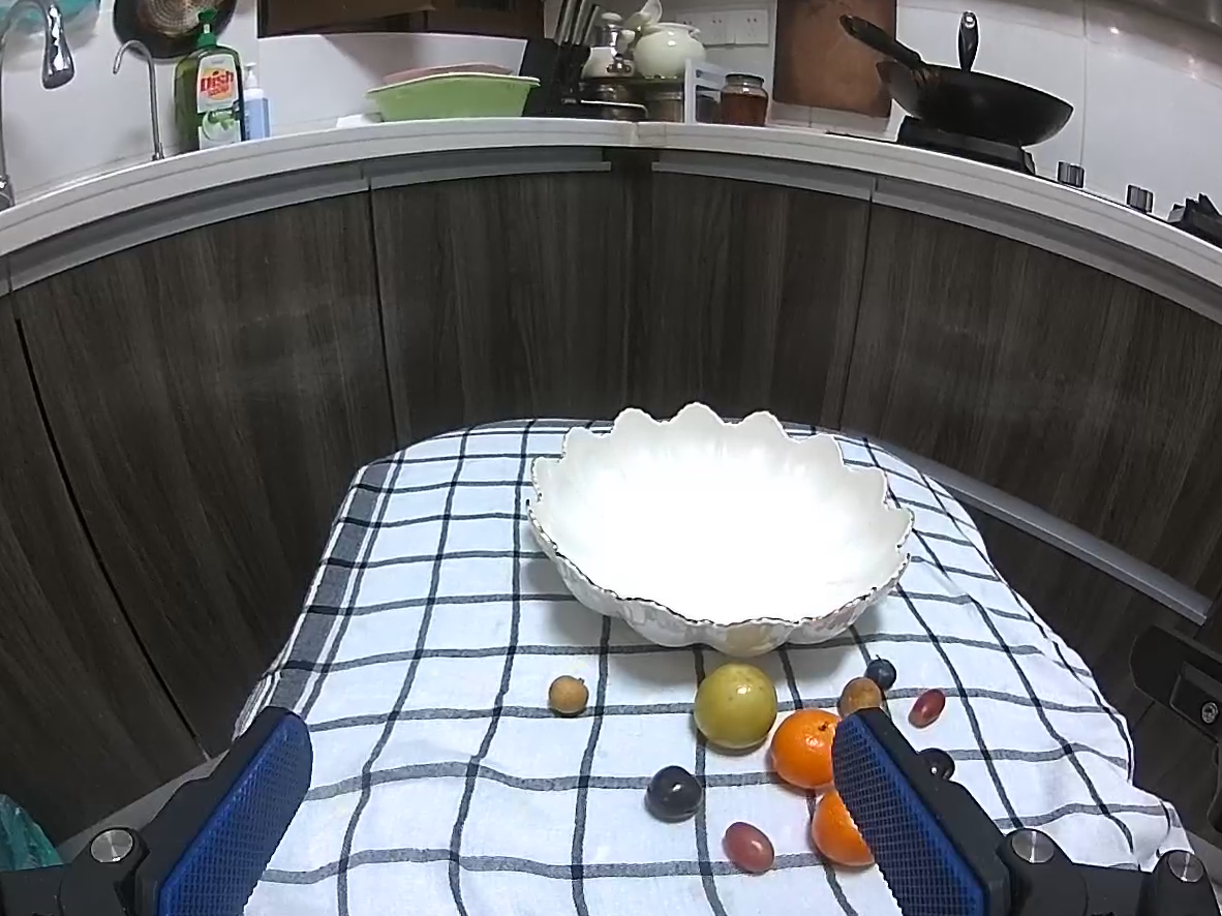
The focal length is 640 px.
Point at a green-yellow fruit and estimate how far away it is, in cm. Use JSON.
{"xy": [736, 707], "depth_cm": 32.5}
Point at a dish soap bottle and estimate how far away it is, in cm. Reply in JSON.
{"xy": [208, 78], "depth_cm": 68.9}
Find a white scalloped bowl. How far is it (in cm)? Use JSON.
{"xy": [742, 540], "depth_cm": 50.5}
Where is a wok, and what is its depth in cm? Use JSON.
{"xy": [960, 101], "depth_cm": 60.4}
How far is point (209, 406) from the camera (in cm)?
57.9
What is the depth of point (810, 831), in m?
0.289
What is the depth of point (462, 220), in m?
0.705
